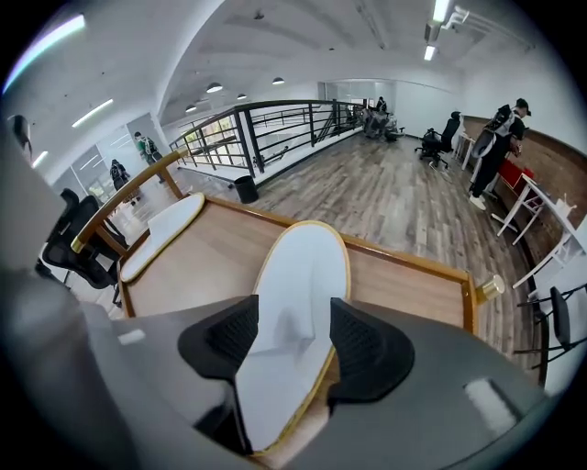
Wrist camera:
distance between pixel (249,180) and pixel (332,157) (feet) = 5.3
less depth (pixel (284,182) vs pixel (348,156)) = pixel (284,182)
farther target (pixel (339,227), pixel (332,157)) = pixel (332,157)
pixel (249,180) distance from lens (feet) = 4.8
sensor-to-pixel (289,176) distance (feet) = 6.2
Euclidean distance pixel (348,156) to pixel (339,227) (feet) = 6.1
